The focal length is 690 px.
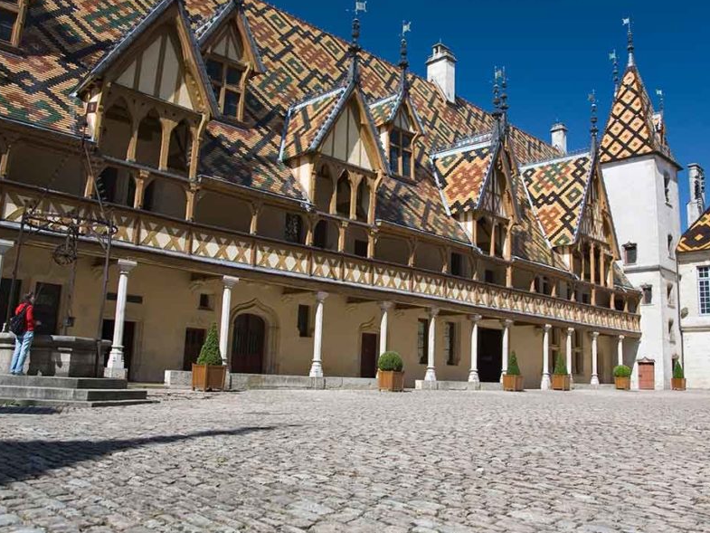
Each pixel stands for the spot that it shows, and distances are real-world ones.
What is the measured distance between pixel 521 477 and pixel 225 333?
48.8 feet

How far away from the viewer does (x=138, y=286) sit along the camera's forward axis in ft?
65.9

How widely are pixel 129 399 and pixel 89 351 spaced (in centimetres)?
117

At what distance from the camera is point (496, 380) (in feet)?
108

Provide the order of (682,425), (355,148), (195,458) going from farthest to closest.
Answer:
(355,148) > (682,425) > (195,458)

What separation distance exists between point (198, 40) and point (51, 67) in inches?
186

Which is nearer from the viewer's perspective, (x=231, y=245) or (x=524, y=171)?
(x=231, y=245)

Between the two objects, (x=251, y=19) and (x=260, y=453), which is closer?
(x=260, y=453)

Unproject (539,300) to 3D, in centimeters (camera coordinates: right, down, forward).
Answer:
(835, 155, 3105)

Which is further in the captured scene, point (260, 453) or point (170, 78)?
point (170, 78)

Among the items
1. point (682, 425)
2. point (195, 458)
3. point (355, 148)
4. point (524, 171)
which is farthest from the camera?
point (524, 171)

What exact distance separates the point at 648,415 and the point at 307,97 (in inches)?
665

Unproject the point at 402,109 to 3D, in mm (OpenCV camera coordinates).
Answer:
(1970, -6455, 28172)

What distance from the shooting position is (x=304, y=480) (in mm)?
5498

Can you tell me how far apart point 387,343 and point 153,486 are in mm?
20685

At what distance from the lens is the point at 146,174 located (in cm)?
1850

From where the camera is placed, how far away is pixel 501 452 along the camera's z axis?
24.5 feet

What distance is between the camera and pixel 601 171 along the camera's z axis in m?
39.3

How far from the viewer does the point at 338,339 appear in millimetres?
25275

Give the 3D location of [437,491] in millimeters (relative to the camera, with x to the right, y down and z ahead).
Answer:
(618, 1684, 5194)

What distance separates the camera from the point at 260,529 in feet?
13.3

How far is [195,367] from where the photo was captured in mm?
17232

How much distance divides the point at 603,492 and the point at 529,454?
6.64 feet
